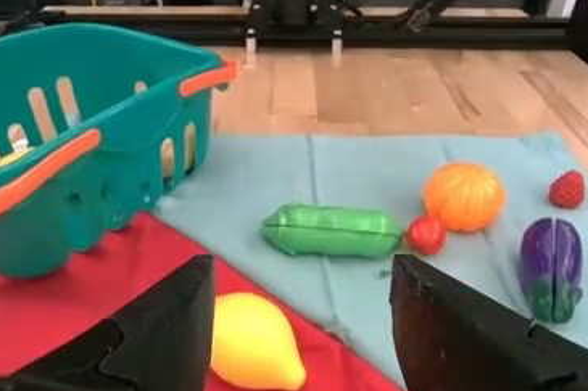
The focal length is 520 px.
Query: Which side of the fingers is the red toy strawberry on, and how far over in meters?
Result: 0.211 m right.
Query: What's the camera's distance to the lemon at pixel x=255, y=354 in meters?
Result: 0.242 m.
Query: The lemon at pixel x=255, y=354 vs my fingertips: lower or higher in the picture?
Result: Lower.
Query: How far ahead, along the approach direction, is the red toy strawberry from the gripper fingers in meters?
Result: 0.252 m.
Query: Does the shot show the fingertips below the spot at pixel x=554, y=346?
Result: No.
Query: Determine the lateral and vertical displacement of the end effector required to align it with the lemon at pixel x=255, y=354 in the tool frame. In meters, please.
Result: 0.012 m left / 0.099 m down.
